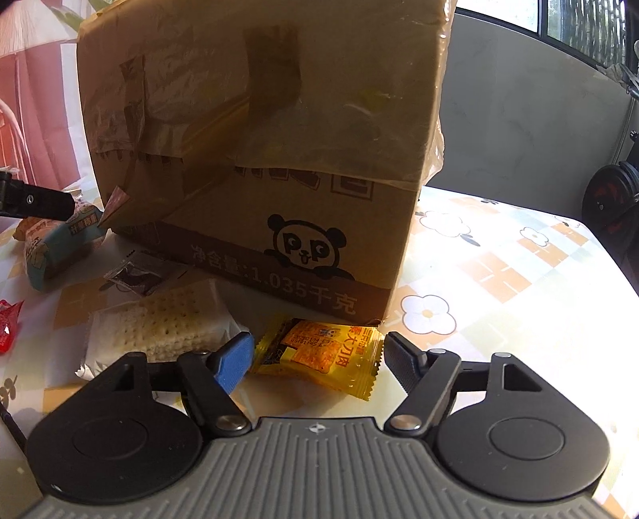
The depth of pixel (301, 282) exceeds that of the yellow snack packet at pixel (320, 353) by 42 mm.
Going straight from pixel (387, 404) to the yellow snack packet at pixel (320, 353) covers 46 mm.
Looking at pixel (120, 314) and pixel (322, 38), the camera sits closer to pixel (322, 38).
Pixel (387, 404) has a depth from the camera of 141 mm.
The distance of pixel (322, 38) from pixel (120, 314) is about 191 mm.
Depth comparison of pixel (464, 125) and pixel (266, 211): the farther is pixel (464, 125).
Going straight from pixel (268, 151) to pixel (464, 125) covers 1404 mm.
